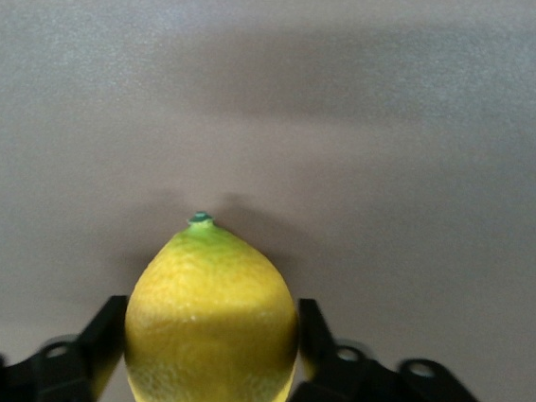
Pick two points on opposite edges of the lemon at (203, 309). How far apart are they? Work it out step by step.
Physical span ~ 5.9 cm
Edges: (127, 309), (294, 309)
Span in the image = 294 - 127 = 167 px
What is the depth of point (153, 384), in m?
0.116
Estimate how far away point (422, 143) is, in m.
0.146
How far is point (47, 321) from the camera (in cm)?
18.0
